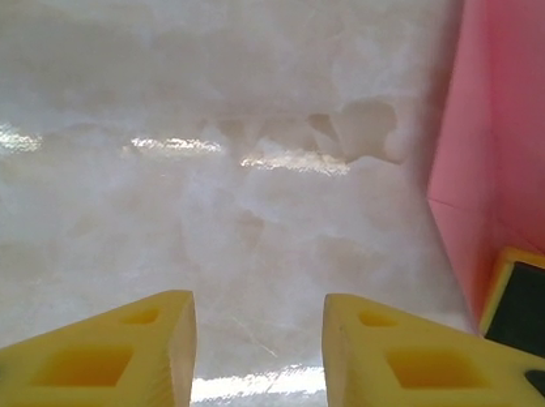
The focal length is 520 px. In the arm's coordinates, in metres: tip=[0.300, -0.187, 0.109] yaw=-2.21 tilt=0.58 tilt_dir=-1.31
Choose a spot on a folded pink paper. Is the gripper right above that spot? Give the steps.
Folded pink paper: pixel (540, 112)
Spot straight below the gripper: (158, 222)
Error right in the picture ≈ 0.147 m
Error up in the picture ≈ 0.041 m
Picture right, in the arm's axes = (cos(yaw), sin(yaw)) = (cos(-2.21), sin(-2.21)) = (-0.597, -0.803)
Picture up, in the arm's axes = (-sin(yaw), cos(yaw)) = (0.803, -0.597)
Move = error right × picture right + error up × picture up = 0.147 × (-0.597, -0.803) + 0.041 × (0.803, -0.597) = (-0.055, -0.143) m
New position = tip + move = (0.300, -0.187) + (-0.055, -0.143) = (0.245, -0.330) m
Length of the move = √((-0.055)² + (-0.143)²) = 0.153 m
Lined up (within 0.02 m)? 0.153 ≥ 0.02, so no
